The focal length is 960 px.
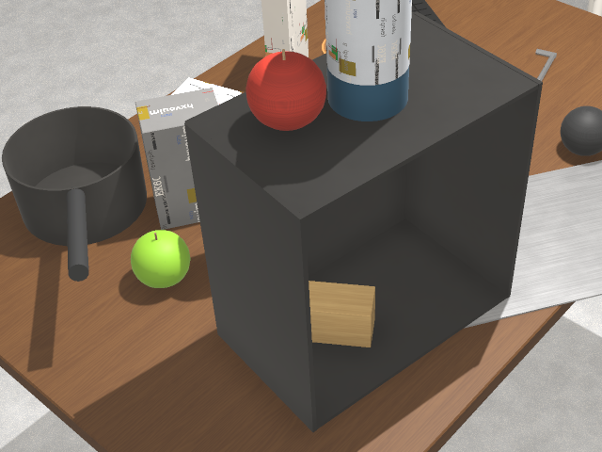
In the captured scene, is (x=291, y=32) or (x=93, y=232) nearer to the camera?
(x=93, y=232)

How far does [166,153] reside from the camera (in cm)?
115.6

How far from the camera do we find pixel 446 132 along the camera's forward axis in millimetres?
868

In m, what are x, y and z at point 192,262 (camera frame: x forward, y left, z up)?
(1.189, 0.134, -0.045)

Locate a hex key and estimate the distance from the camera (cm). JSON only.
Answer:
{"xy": [547, 63], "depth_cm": 145.6}

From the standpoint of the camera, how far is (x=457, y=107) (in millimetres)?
894

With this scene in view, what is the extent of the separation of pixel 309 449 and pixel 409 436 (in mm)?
103

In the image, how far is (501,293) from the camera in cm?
111.9

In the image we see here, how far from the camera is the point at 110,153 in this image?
1319 millimetres

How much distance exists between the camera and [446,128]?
0.872 meters

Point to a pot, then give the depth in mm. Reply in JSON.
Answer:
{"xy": [71, 162], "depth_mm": 1328}

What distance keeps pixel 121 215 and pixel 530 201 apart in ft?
1.717

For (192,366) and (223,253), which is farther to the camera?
(192,366)

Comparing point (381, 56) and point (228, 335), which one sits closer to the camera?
point (381, 56)

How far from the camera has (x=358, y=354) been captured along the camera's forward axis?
3.483 feet

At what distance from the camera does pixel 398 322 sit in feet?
3.586

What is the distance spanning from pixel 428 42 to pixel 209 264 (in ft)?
1.054

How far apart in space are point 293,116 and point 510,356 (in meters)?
0.400

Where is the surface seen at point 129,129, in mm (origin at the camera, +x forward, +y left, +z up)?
(1255, 223, 125)

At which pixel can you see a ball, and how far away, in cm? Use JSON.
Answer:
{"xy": [582, 131], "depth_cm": 126.0}
